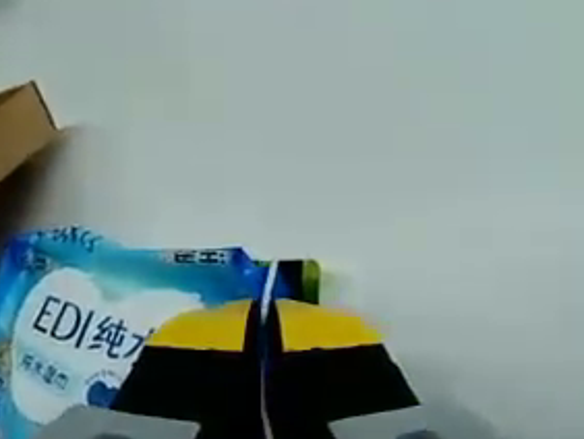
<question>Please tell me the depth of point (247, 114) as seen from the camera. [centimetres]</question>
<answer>21.1</answer>
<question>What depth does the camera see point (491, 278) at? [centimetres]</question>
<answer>14.2</answer>
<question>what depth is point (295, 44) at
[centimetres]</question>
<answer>21.4</answer>
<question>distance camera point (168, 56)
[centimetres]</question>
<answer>25.4</answer>
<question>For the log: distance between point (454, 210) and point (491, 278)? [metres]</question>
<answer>0.030</answer>
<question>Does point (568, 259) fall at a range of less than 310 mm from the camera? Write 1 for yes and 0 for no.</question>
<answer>1</answer>
